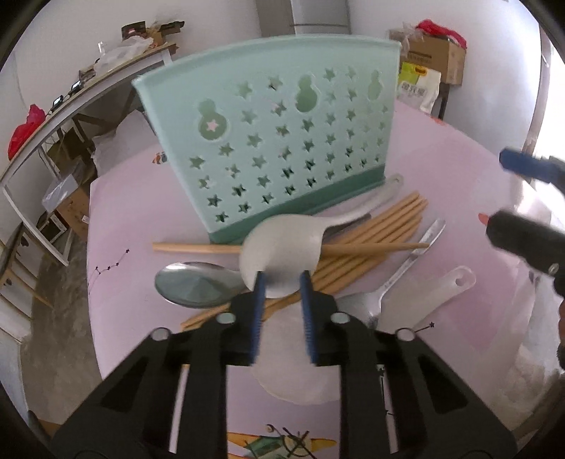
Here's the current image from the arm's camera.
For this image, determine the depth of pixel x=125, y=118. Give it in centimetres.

94.5 cm

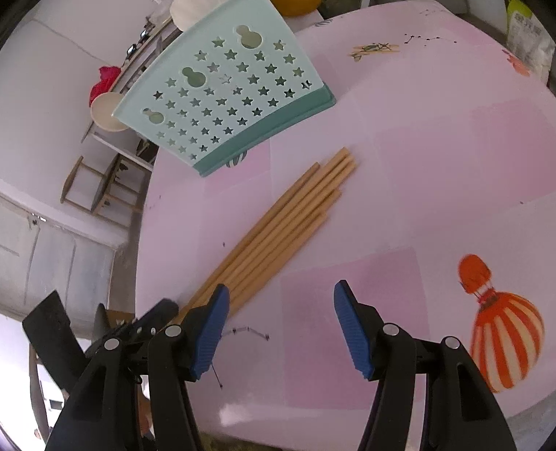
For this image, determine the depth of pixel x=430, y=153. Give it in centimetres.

12.9 cm

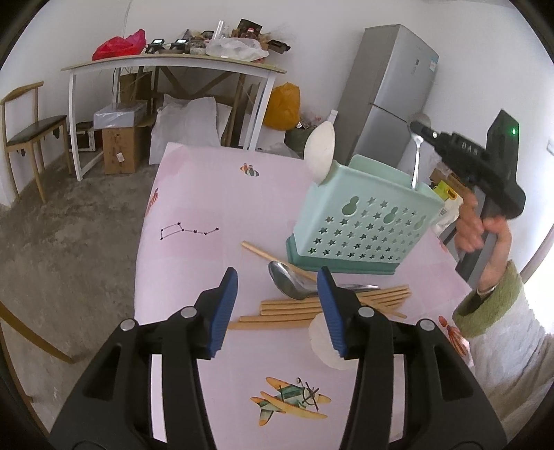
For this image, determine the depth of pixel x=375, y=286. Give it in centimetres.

26.9 cm

